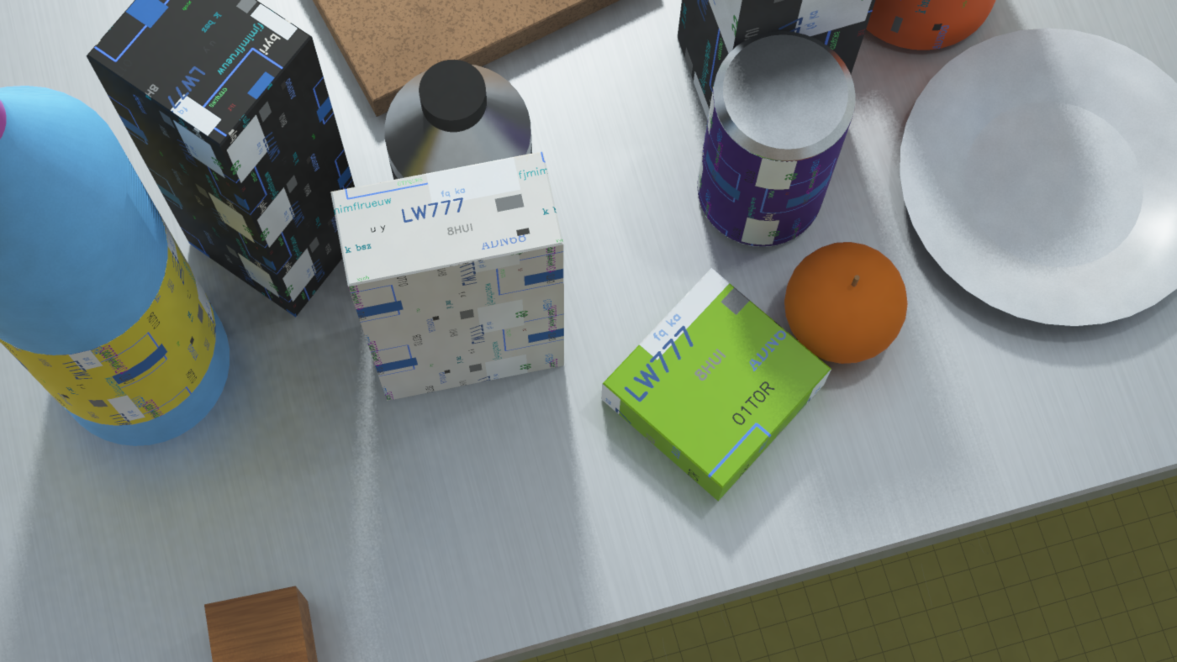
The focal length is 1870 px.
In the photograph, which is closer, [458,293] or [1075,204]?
[458,293]

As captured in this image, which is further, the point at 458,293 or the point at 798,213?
the point at 798,213

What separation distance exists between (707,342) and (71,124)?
343 millimetres

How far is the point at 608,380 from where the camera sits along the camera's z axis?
0.916 meters

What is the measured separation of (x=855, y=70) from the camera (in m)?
1.002

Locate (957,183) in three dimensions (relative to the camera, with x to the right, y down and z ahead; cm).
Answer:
(19.2, -7.7, 97.6)

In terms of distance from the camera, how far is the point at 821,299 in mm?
907

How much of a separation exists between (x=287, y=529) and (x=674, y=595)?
0.193m

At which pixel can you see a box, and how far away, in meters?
[715, 383], 0.916 meters

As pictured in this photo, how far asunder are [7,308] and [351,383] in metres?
0.244

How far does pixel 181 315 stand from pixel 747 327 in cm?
27.6

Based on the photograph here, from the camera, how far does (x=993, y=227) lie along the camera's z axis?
0.971 meters

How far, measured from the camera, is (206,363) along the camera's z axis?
0.900 metres

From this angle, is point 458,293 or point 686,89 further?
point 686,89

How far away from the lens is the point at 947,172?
3.198 ft

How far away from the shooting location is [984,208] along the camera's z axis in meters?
0.974

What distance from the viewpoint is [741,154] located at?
2.843 feet

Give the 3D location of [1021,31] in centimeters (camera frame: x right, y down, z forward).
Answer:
(22.9, -15.9, 99.0)
